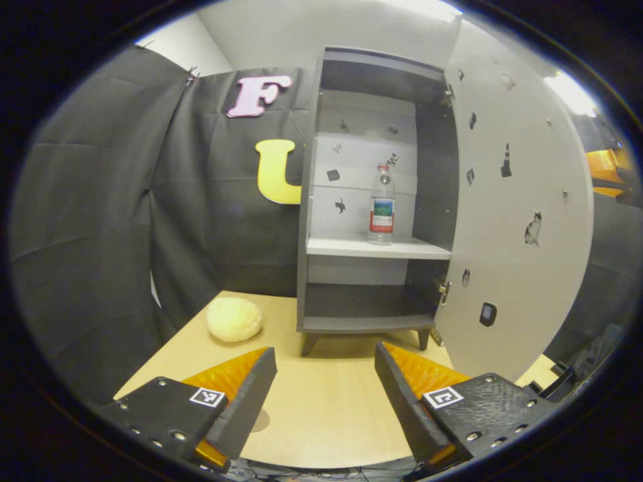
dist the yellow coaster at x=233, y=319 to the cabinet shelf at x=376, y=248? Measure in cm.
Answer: Roughly 47.2 cm
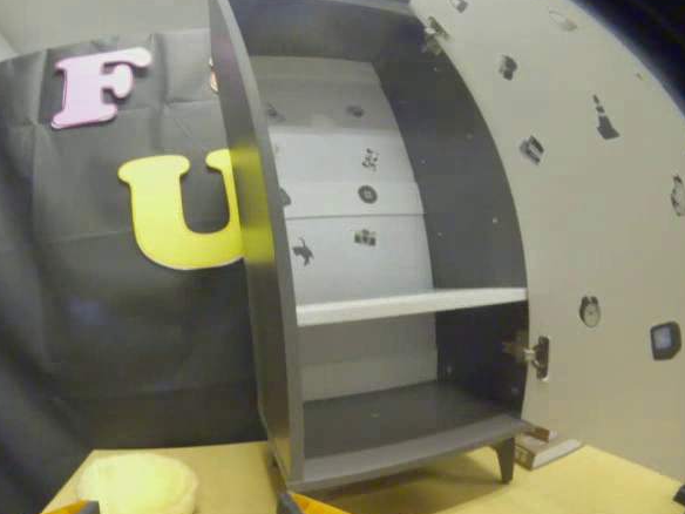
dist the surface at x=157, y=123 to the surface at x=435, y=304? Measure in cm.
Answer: Roughly 80.8 cm
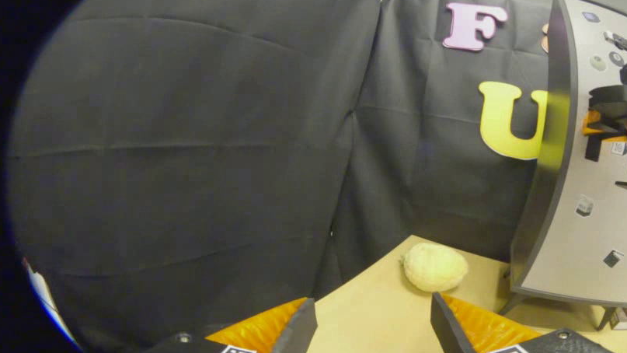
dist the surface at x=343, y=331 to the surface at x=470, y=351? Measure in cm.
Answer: Roughly 48.0 cm
